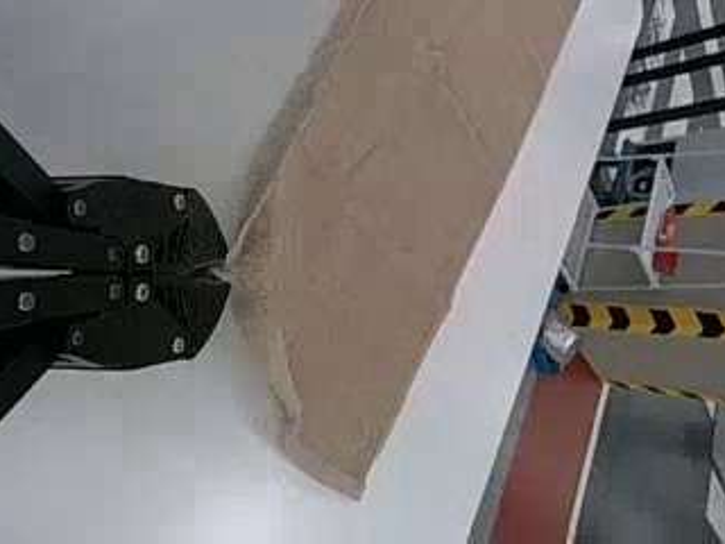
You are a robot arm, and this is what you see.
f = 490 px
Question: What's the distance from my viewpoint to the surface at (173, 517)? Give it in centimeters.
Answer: 31.5 centimeters

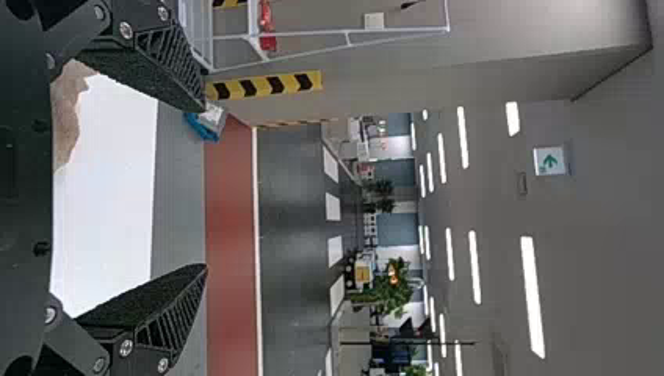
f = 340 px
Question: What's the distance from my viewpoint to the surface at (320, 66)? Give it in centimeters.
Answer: 218.9 centimeters

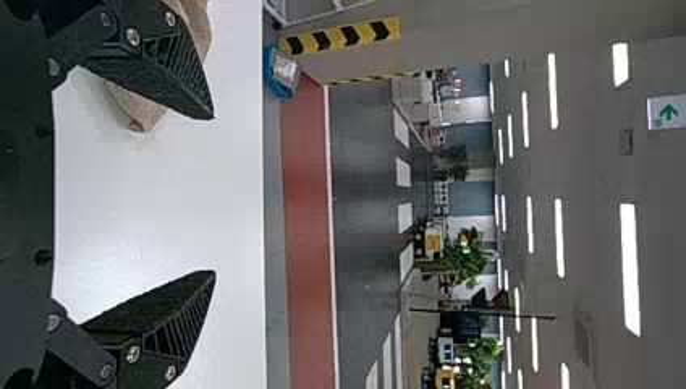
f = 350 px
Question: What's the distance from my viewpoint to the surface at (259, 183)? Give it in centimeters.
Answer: 53.9 centimeters

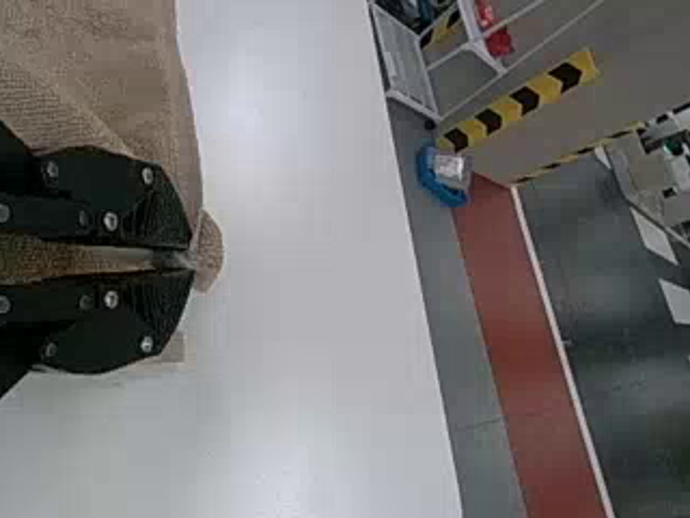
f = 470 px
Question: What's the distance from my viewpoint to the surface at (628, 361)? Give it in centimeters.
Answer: 361.4 centimeters

